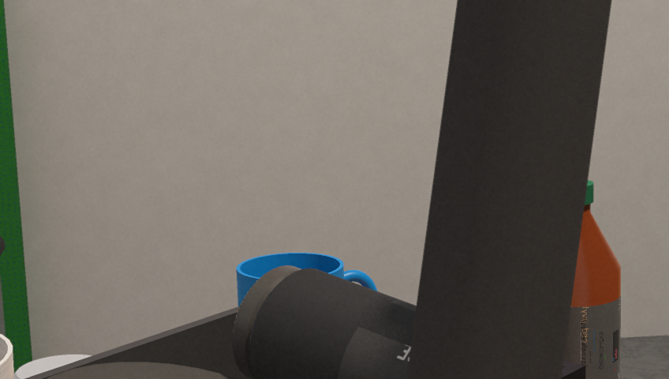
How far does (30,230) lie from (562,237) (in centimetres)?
369.7

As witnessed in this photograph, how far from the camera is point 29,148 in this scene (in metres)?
3.992

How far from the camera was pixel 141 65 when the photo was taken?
13.020ft

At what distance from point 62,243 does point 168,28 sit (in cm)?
68.3

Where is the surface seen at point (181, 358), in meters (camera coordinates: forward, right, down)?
(0.943, -0.101, 0.111)

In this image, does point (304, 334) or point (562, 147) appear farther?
point (304, 334)

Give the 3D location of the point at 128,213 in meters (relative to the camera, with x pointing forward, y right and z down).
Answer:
(4.049, -0.583, 0.068)

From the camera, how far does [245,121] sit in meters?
4.021

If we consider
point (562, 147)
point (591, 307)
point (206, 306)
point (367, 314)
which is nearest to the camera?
point (562, 147)

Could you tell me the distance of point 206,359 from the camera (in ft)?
3.152

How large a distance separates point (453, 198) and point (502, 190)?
0.017 meters

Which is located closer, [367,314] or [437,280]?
[437,280]

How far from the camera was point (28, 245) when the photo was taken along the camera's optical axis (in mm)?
4047

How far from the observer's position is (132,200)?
4.043 meters

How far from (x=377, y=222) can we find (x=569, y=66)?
3.648 m

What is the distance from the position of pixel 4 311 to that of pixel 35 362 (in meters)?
3.092

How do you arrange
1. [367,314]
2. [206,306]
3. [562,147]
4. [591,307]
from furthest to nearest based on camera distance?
[206,306] → [591,307] → [367,314] → [562,147]

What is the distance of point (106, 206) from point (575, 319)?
317.1 cm

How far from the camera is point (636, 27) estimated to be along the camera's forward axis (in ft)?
13.273

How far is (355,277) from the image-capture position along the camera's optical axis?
120.9 centimetres

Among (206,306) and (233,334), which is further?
(206,306)

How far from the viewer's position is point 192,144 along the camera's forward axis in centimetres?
402.3

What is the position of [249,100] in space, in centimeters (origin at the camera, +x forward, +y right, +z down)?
(401.0, -23.8, -24.9)
